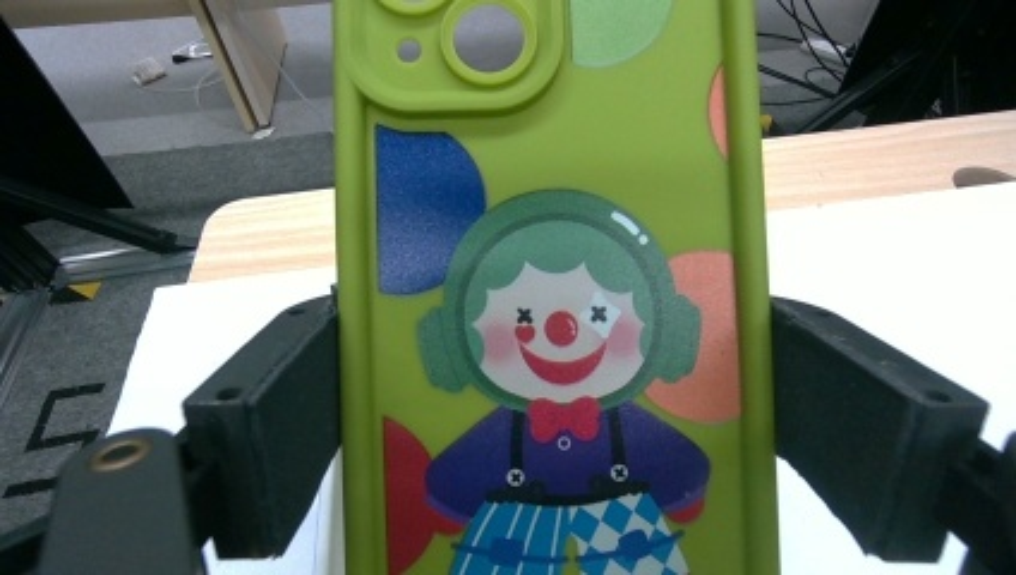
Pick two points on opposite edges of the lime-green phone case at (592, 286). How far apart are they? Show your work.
Real size ≈ 7.1 cm
Edges: (341, 290), (765, 284)
Apparent size = √((765 - 341)² + (290 - 284)²) = 424 px
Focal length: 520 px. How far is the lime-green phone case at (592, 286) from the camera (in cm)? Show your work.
Depth = focal length · real size / apparent size = 520 · 7.1 / 424 = 8.7 cm
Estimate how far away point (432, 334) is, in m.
0.09
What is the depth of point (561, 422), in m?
0.09
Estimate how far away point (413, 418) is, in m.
0.09
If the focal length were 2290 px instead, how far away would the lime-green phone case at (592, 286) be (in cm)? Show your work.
Depth = focal length · real size / apparent size = 2290 · 7.1 / 424 = 38.3 cm
